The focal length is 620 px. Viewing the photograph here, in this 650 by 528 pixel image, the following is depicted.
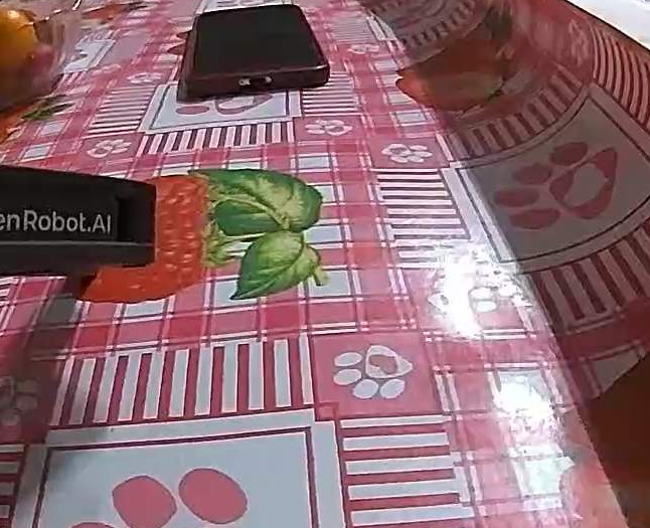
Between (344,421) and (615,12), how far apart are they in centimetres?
108.1

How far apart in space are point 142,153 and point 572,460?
0.682 feet

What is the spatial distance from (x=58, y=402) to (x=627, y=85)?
0.197 m

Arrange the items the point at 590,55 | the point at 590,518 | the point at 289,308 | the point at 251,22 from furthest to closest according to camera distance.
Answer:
the point at 251,22 → the point at 590,55 → the point at 289,308 → the point at 590,518

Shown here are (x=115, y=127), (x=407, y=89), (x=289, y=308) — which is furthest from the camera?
(x=407, y=89)

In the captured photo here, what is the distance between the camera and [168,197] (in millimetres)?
226

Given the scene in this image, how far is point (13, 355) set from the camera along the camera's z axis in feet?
0.530

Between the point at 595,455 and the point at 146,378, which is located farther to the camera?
the point at 146,378

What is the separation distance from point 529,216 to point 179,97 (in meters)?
0.193

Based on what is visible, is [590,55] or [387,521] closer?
[387,521]

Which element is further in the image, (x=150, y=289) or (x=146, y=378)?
(x=150, y=289)

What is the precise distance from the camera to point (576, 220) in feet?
0.619

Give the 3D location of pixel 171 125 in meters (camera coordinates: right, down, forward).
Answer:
(-0.070, -0.067, 0.281)

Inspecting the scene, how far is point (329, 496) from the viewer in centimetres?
12.4

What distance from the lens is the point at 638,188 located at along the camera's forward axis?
17.3 cm

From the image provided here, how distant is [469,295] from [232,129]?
145 mm

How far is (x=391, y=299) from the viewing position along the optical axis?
176mm

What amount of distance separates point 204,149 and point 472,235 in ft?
0.392

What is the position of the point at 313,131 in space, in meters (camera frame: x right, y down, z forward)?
(-0.005, -0.059, 0.268)

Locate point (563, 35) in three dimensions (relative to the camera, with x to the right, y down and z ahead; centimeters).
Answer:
(9.3, -9.9, 23.0)

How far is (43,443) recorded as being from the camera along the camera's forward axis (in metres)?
0.137

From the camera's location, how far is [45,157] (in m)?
0.264

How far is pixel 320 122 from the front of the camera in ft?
0.909
